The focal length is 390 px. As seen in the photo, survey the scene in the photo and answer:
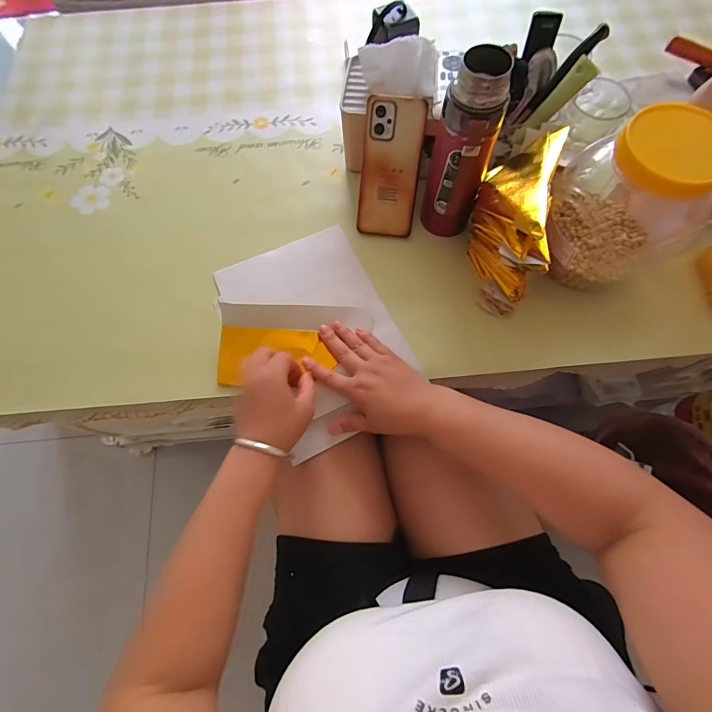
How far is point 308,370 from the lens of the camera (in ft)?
1.555

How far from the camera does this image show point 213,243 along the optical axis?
1.915ft

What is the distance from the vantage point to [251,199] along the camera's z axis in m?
0.594

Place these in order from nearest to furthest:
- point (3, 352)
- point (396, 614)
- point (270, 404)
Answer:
point (396, 614) < point (270, 404) < point (3, 352)

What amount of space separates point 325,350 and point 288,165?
1.046ft

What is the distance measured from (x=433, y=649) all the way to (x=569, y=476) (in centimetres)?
17.5

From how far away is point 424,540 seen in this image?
468 millimetres

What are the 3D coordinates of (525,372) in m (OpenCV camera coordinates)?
(0.223, 0.022, 0.511)

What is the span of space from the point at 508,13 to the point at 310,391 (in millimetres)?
799

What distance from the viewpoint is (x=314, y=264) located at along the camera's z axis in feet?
1.726

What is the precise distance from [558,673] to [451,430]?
7.79 inches

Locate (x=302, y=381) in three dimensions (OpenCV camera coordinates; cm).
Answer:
(-6.1, 3.0, 45.1)

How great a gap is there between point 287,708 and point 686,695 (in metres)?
0.240

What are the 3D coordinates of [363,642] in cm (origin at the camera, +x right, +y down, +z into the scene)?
(0.5, 20.9, 28.5)

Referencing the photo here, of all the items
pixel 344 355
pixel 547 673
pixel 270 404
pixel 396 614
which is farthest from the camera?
pixel 344 355

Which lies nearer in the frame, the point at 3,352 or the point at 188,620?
the point at 188,620

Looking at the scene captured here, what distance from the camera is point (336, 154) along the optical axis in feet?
1.986

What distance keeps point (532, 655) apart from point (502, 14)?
3.156 feet

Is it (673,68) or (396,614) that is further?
(673,68)

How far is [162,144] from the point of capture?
0.628 m

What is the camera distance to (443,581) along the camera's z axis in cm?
41.7

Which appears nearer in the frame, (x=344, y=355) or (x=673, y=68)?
(x=344, y=355)

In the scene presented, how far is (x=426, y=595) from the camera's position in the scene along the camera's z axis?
15.50 inches
